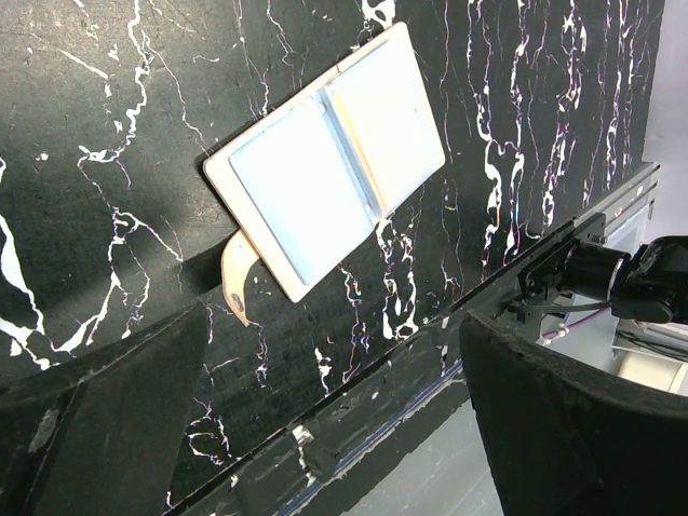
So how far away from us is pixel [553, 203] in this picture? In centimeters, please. The camera is 47.0 centimeters from pixel [553, 203].
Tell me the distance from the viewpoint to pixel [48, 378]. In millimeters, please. Close to 81 millimeters.
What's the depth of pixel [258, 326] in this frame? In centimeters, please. Close to 25.6 centimeters.
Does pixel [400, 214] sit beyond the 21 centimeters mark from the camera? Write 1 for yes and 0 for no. 1
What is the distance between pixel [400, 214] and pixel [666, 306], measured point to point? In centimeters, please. I get 29.9 centimeters.
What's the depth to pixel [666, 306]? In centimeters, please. Around 41.1 centimeters.
